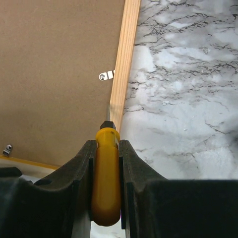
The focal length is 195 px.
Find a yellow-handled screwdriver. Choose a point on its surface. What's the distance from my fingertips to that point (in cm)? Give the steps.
Where the fingertips would meet: at (109, 145), depth ≈ 14.9 cm
Yellow-handled screwdriver: at (106, 173), depth ≈ 10.6 cm
Forward = object depth - fingertip depth = 10.6 - 14.9 = -4.3 cm
Right of the fingertips ≈ 0.0 cm
Down from the fingertips ≈ 1.0 cm
Straight-line distance = sqrt(forward^2 + right^2 + down^2) = sqrt((-4.3)^2 + 0.0^2 + 1.0^2) = 4.4 cm
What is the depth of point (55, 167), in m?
0.230
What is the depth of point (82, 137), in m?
0.223
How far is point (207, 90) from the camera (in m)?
0.210
